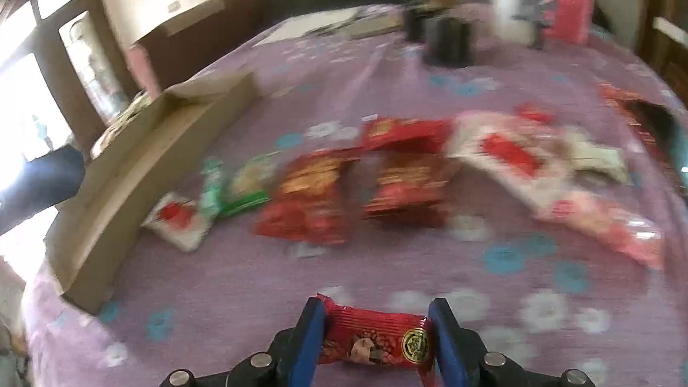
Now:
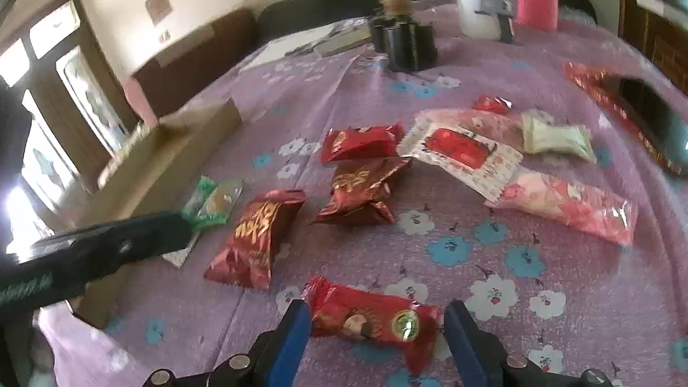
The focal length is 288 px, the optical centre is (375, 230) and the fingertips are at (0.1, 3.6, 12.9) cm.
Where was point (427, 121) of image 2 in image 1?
[477, 122]
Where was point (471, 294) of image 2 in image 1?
[522, 306]
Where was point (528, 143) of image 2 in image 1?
[573, 158]
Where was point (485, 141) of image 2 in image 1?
[539, 152]
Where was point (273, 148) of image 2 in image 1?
[300, 129]
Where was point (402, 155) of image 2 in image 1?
[450, 154]
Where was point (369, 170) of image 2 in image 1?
[428, 167]
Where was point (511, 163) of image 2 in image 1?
[564, 178]
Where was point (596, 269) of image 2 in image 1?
[629, 289]
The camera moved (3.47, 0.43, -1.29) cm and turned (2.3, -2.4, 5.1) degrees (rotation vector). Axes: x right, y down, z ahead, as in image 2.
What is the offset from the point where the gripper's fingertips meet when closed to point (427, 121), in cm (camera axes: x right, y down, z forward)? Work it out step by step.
Match in image 1: (477, 122)
Lens distortion: too large to triangulate
Estimated depth ≈ 19.4 cm
Right of the camera ≈ 3.7 cm
Down from the camera ≈ -7.8 cm
Offset = (right, down, depth) - fingertips = (3.7, -7.8, 19.4) - (0.1, 3.6, 12.9) = (3.6, -11.4, 6.5) cm
Between the fingers? no
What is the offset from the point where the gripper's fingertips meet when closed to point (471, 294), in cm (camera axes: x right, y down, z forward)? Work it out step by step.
Match in image 1: (522, 306)
Lens distortion: too large to triangulate
Estimated depth ≈ 13.1 cm
Right of the camera ≈ 4.6 cm
Down from the camera ≈ 3.1 cm
Offset = (right, down, depth) - fingertips = (4.6, 3.1, 13.1) - (0.1, 3.6, 12.9) = (4.5, -0.5, 0.2) cm
Between the fingers? maybe
